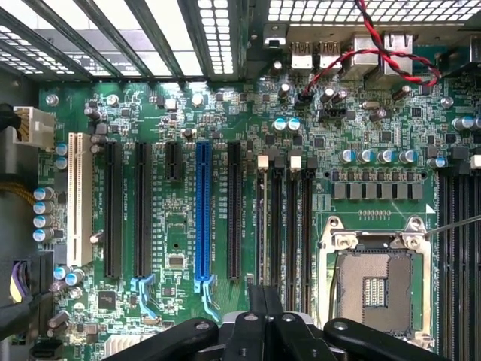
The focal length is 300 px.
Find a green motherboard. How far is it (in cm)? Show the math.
Position in the image: (278, 186)
Endpoints: (54, 222), (437, 210)
Span in pixels = √((437 − 54)² + (222 − 210)²) = 383 px
Physical span ≈ 26.3 cm
Depth = focal length × physical span ÷ span in pixels = 300 × 26.3 ÷ 383 = 20.6 cm
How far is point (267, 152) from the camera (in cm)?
19.8
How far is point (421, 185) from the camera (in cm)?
19.6
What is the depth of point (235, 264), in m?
0.198
